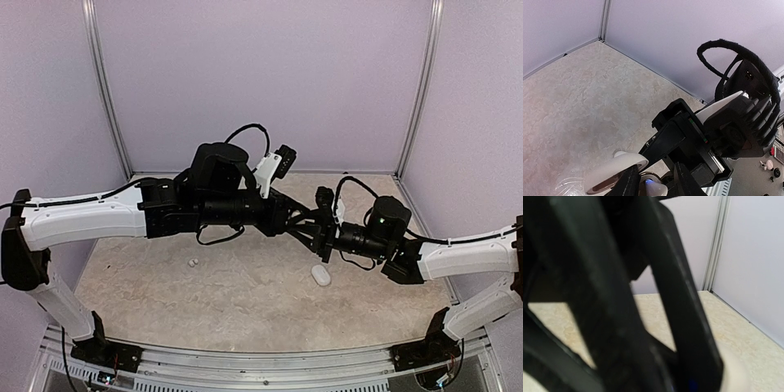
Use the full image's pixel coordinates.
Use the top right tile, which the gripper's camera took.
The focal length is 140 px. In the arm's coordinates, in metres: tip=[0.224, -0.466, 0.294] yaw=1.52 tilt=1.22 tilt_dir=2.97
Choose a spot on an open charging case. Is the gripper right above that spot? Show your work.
Open charging case: pixel (615, 169)
Spot straight below the gripper: (653, 171)
Offset right in the picture: about -0.029 m
Offset up in the picture: about -0.003 m
Picture right, in the arm's axes = (cos(yaw), sin(yaw)) = (cos(1.52), sin(1.52)) = (0.051, 0.999)
Picture up, in the arm's axes = (-sin(yaw), cos(yaw)) = (-0.999, 0.051)
Move = offset right * picture right + offset up * picture up = -0.029 * (0.051, 0.999) + (-0.003) * (-0.999, 0.051) = (0.002, -0.029) m
Target = tip + move = (0.224, -0.466) + (0.002, -0.029) = (0.226, -0.495) m
Length of the move = sqrt(0.002^2 + (-0.029)^2) = 0.029 m
Lined up (within 0.02 m)? 0.029 >= 0.02, so no
